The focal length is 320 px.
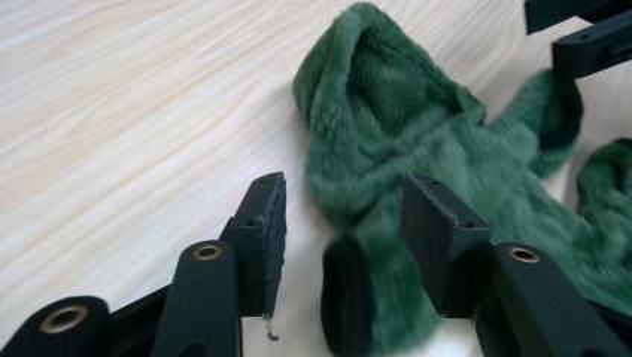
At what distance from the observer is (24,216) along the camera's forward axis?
165mm

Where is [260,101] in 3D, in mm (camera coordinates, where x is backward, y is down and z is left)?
(-221, -53, 38)

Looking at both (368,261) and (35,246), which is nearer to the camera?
(368,261)

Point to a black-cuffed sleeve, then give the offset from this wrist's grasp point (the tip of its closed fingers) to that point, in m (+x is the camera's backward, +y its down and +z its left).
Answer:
[343,296], offset (-0.021, 0.042, -0.002)

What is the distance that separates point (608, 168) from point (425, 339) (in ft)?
0.60

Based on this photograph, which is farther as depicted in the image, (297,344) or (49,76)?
(49,76)

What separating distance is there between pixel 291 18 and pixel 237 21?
0.147ft

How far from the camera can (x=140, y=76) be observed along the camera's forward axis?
0.726 ft

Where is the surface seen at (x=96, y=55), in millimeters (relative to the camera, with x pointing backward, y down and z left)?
(-226, -87, 155)

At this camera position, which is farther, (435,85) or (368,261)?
(435,85)

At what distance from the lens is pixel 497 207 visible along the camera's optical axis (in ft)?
0.51

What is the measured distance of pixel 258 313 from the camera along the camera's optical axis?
0.254 feet

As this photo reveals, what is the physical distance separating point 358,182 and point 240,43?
158 mm

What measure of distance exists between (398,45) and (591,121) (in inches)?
7.19

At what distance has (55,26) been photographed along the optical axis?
237mm

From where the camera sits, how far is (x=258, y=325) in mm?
152

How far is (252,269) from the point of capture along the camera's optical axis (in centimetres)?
7.5

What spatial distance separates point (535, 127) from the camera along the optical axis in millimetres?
175
